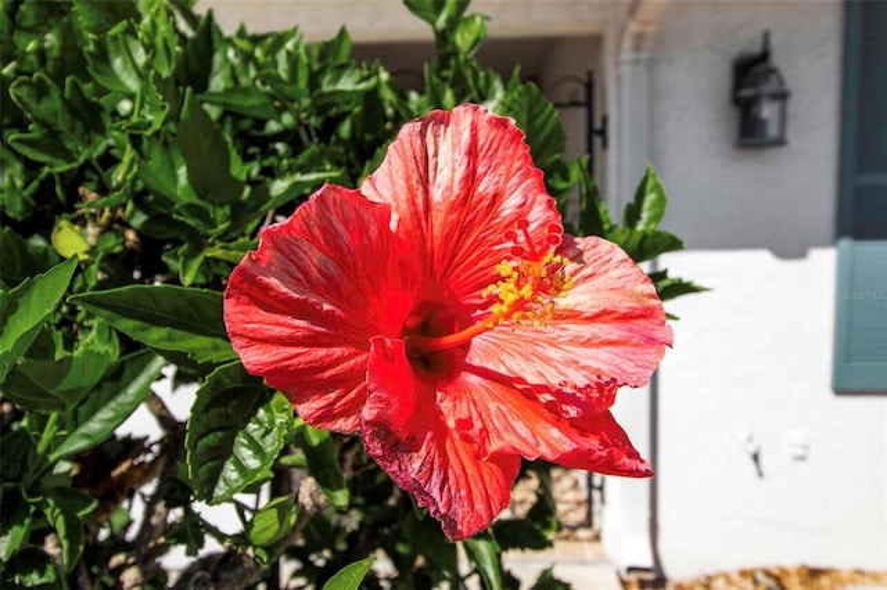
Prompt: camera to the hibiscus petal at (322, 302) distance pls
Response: around 0.263 metres

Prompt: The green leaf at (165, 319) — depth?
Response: around 0.287 metres

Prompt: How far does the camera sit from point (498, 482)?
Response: around 0.272 metres

